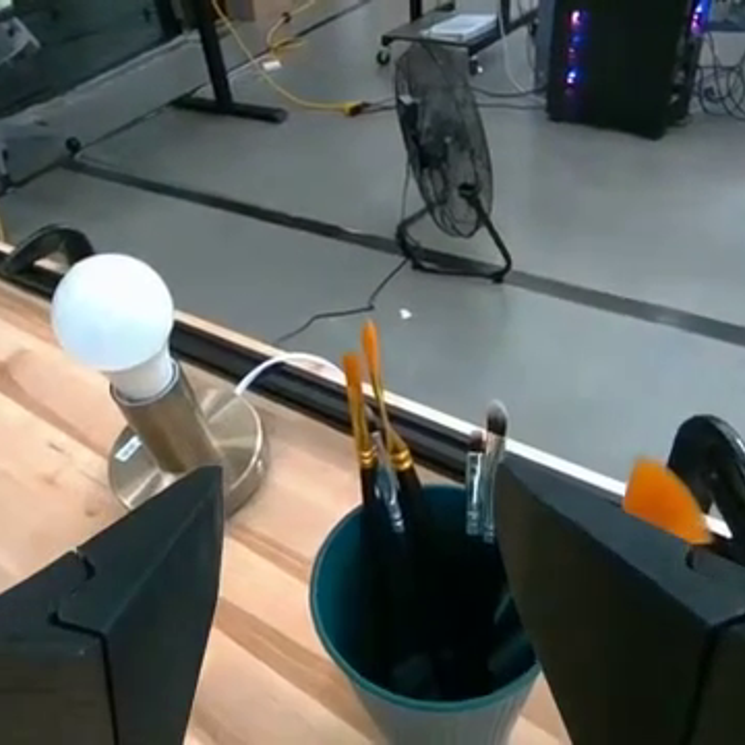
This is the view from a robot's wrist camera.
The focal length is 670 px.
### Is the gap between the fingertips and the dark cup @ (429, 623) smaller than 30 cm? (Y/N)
Y

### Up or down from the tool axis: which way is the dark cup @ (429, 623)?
down

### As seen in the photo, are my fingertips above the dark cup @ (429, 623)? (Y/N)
Y

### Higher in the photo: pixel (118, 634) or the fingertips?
the fingertips

